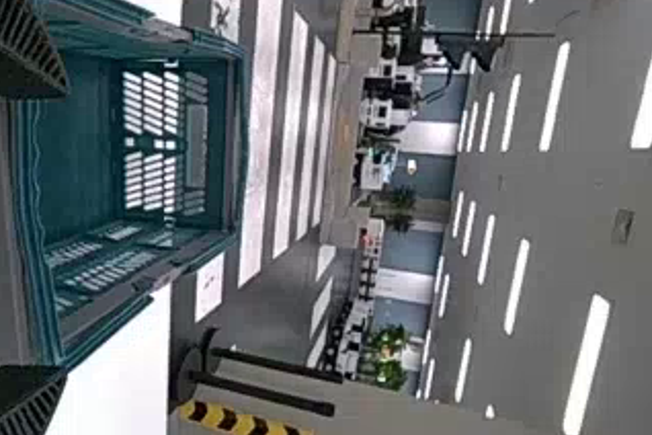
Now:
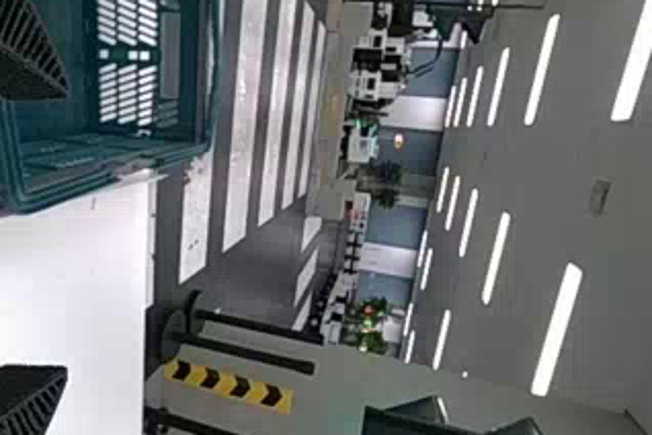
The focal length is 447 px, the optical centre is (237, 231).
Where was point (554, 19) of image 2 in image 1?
[565, 46]
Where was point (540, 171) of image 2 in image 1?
[559, 198]
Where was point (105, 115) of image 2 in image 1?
[131, 202]
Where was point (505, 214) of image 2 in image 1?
[524, 241]
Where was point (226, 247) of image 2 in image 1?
[242, 281]
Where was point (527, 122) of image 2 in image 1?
[543, 148]
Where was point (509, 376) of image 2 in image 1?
[538, 412]
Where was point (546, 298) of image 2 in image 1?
[572, 330]
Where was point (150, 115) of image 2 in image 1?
[176, 204]
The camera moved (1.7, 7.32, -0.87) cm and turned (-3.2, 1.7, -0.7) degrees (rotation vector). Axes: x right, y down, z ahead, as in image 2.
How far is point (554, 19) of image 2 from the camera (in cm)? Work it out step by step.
In image 1: (565, 46)
Lens distortion: small
Corrected for the turn = (565, 46) rotated by (3.2, -1.7, 0.7) degrees = (555, 24)
Parallax in y = 24 - 19 = 5 px, too small to triangulate
Depth by eye ≈ 518.1 cm
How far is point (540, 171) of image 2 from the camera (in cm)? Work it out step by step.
In image 1: (559, 198)
Lens distortion: small
Corrected for the turn = (559, 198) rotated by (3.2, -1.7, 0.7) degrees = (541, 178)
Parallax in y = 178 - 171 = 7 px, too small to triangulate
Depth by eye ≈ 481.6 cm
